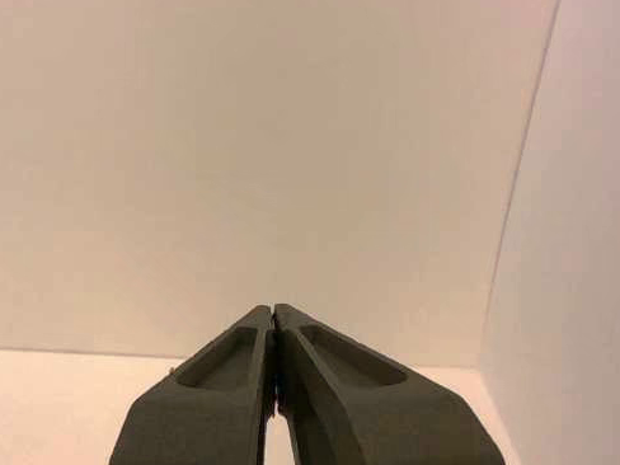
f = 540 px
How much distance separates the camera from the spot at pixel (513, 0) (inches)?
I'd estimate 21.5 inches.

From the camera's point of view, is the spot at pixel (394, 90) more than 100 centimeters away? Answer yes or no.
no

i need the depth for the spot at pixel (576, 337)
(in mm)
Roughly 531 millimeters.

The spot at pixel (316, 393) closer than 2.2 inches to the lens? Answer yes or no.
no

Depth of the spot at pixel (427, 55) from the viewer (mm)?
Depth: 558 millimeters.

